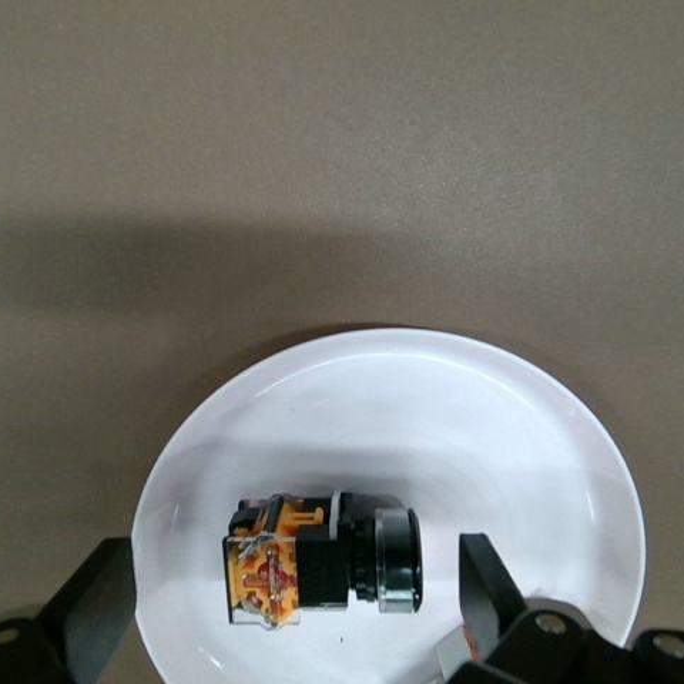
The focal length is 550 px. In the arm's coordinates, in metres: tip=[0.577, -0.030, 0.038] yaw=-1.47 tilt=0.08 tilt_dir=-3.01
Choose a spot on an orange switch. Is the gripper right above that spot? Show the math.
Orange switch: pixel (317, 557)
Spot straight below the gripper: (302, 481)
Gap right in the image ~ 0.006 m
Gap up in the image ~ -0.015 m
Image right, in the arm's axes = (cos(yaw), sin(yaw)) = (cos(-1.47), sin(-1.47)) = (0.101, -0.995)
Image up, in the arm's axes = (-sin(yaw), cos(yaw)) = (0.995, 0.101)
Move = gap right * image right + gap up * image up = 0.006 * (0.101, -0.995) + (-0.015) * (0.995, 0.101) = (-0.014, -0.007) m
Goal = tip + move = (0.577, -0.030) + (-0.014, -0.007) = (0.563, -0.037) m
Distance to move = sqrt((-0.014)**2 + (-0.007)**2) = 0.016 m
Lined up (within 0.02 m)? 0.016 < 0.02, so yes
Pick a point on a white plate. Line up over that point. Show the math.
White plate: pixel (445, 413)
Spot straight below the gripper: (302, 481)
Gap right in the image ~ 0.052 m
Gap up in the image ~ 0.027 m
Image right, in the arm's axes = (cos(yaw), sin(yaw)) = (cos(-1.47), sin(-1.47)) = (0.101, -0.995)
Image up, in the arm's axes = (-sin(yaw), cos(yaw)) = (0.995, 0.101)
Move = gap right * image right + gap up * image up = 0.052 * (0.101, -0.995) + 0.027 * (0.995, 0.101) = (0.032, -0.049) m
Goal = tip + move = (0.577, -0.030) + (0.032, -0.049) = (0.609, -0.079) m
Distance to move = sqrt(0.032**2 + (-0.049)**2) = 0.059 m
Already lined up (within 0.02 m)? 0.059 >= 0.02, so no
